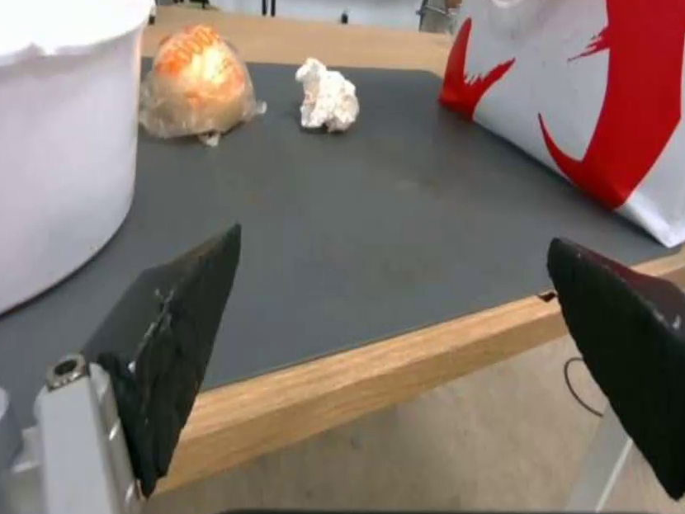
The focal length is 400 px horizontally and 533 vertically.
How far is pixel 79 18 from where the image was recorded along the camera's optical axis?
0.828 ft

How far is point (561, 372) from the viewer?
1.334 meters

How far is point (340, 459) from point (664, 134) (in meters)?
0.882

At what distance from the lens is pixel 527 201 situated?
0.334 meters

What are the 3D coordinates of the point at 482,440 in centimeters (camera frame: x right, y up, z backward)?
(39.0, -38.2, -110.0)

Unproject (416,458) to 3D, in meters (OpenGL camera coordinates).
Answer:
(0.193, -0.392, -1.037)

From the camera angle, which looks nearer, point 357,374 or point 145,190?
point 357,374

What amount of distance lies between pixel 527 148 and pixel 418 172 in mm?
132

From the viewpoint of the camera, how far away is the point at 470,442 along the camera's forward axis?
1091 mm

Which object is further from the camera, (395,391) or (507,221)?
(507,221)

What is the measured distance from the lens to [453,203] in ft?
1.032

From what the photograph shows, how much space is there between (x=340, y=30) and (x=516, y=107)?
41.9 centimetres

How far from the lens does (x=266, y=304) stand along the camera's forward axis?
211 mm

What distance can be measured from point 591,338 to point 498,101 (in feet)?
1.132

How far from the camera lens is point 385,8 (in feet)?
10.878

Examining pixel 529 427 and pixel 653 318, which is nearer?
pixel 653 318

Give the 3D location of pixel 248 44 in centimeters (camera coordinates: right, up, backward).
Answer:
(-13.2, 22.7, -57.3)

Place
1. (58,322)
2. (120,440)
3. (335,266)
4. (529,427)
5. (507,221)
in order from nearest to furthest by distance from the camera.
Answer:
1. (120,440)
2. (58,322)
3. (335,266)
4. (507,221)
5. (529,427)

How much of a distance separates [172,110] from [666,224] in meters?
0.391

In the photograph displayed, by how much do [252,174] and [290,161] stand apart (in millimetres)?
37

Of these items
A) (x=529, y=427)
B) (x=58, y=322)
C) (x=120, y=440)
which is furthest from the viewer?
(x=529, y=427)

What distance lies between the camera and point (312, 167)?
0.322 metres

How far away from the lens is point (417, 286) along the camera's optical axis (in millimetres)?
236
